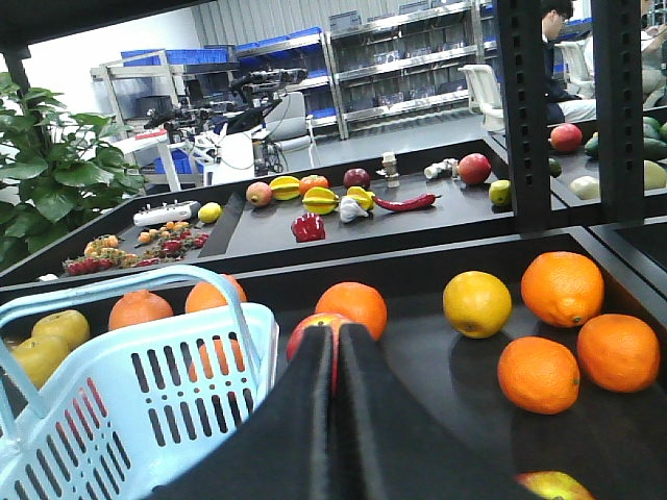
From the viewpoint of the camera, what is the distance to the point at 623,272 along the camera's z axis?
0.622 m

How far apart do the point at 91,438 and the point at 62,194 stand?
7.276 feet

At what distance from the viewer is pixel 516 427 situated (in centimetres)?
51.2

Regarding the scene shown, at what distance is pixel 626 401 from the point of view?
517mm

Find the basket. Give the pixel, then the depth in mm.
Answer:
(134,407), 530 mm

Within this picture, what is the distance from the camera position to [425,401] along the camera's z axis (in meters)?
0.575

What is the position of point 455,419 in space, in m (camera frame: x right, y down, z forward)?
(0.128, 0.189, 0.538)

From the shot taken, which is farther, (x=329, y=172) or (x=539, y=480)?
(x=329, y=172)

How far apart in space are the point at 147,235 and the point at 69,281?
1.428ft

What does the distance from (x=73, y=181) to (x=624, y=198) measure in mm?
2324

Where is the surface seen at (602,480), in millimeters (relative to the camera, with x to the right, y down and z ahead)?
(225, 203, 435)

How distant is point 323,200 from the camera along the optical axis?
52.64 inches

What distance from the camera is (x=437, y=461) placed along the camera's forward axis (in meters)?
0.067

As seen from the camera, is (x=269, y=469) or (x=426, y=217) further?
(x=426, y=217)

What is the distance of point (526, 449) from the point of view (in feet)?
1.585

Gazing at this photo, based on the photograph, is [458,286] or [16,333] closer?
[458,286]

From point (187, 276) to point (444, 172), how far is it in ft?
3.996

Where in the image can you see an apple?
(300, 332)

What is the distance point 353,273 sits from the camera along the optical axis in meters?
0.826
